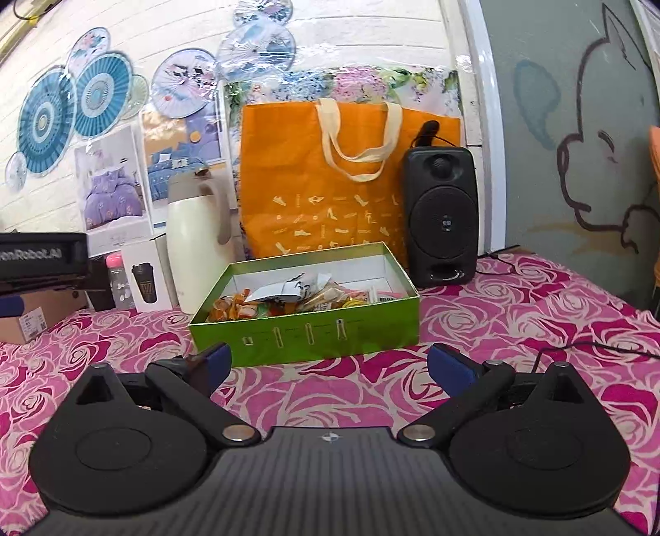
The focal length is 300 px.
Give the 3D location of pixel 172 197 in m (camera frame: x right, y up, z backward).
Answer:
(-0.288, 0.127, -0.493)

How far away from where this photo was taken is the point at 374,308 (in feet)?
1.10

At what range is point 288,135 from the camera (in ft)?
1.58

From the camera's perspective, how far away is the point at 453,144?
495mm

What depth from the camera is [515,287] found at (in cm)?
44.9

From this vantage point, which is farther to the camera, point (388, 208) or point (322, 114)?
point (388, 208)

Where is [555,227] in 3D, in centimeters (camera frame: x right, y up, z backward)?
(55.2, 9.9, -60.8)

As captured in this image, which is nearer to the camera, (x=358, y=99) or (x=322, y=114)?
(x=322, y=114)

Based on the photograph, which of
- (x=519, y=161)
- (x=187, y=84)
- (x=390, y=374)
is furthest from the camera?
(x=519, y=161)

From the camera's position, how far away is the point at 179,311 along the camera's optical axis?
1.756ft

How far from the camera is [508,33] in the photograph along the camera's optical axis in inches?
18.18

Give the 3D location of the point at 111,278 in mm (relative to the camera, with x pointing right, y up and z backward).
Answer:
(-494, -23, -563)

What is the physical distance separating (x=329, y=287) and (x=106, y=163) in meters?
0.60

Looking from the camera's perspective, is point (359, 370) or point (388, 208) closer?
point (359, 370)

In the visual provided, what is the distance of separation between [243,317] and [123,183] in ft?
1.57

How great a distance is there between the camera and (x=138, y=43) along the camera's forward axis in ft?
1.51

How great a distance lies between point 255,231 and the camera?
1.731 ft

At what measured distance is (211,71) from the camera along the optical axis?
0.50m

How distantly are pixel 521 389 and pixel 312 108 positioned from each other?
1.685ft

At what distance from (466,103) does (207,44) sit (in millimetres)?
559

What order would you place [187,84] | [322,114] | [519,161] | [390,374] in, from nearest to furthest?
[390,374] < [322,114] < [187,84] < [519,161]

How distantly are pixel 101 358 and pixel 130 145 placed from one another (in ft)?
1.48

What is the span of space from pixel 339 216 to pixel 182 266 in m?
0.30
